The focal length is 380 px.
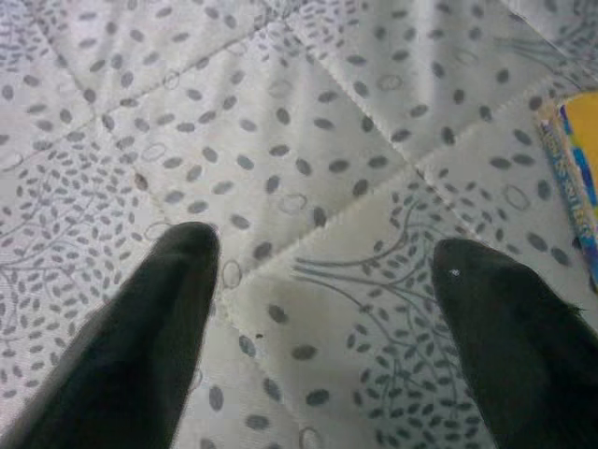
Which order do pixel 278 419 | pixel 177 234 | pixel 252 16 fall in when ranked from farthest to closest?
pixel 252 16, pixel 278 419, pixel 177 234

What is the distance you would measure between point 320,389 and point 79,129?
0.514 ft

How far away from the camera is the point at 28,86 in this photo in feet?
0.61

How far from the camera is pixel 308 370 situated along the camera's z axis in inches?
5.53

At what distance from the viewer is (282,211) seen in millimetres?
158

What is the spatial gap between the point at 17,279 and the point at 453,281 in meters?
0.17

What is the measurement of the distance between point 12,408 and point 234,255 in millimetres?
101

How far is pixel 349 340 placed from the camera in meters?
0.14

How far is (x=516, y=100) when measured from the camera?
0.17m

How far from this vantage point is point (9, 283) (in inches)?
6.21

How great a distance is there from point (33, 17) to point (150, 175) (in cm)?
11.7

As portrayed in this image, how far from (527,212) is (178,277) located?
0.14m

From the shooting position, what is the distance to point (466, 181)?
15.8 cm

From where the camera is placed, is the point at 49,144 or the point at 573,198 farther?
the point at 49,144

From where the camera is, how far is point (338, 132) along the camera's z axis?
6.57 inches

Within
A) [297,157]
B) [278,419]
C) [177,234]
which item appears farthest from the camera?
[297,157]

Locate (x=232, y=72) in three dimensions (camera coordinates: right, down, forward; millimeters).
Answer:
(-34, -72, 179)

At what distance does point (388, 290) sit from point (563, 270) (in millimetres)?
68

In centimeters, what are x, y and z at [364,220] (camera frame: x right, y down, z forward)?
(2.5, -0.2, 15.5)

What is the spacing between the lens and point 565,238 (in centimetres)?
14.9

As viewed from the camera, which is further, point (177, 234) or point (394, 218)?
point (394, 218)

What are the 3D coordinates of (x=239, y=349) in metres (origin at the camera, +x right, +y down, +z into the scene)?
(-0.024, 0.047, 0.144)
